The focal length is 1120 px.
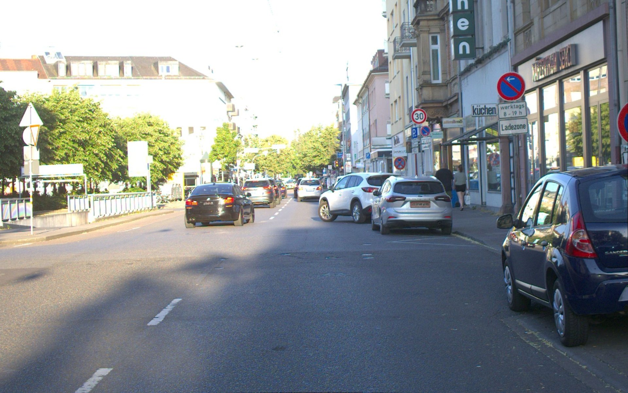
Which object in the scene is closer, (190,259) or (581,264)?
(581,264)

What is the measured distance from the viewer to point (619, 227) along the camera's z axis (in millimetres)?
9329

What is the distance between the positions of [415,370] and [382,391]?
0.84 meters

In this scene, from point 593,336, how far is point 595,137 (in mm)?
16116

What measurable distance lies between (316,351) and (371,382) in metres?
1.44

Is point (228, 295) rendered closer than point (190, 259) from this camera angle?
Yes

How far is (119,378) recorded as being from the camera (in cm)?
849

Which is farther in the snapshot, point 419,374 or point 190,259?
point 190,259

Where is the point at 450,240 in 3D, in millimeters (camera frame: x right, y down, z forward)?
(3122, 1080, 25250)

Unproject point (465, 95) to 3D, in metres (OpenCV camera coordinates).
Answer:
(6.13, -3.84, 44.62)

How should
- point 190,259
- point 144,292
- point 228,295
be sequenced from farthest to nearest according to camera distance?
point 190,259, point 144,292, point 228,295

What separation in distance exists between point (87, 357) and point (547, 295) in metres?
4.24

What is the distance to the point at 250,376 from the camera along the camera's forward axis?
338 inches

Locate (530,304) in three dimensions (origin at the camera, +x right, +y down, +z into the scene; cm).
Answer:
(236, 120, 1210)

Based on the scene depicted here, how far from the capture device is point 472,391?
8043mm

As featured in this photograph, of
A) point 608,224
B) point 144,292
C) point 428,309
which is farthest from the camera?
point 144,292

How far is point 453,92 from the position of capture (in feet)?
161

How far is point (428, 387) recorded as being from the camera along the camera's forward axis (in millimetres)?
8174

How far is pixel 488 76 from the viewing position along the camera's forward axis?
40195 millimetres

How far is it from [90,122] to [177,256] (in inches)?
2121

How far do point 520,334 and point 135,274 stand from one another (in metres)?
8.54

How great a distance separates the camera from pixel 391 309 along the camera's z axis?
499 inches

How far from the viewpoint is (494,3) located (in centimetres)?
3826
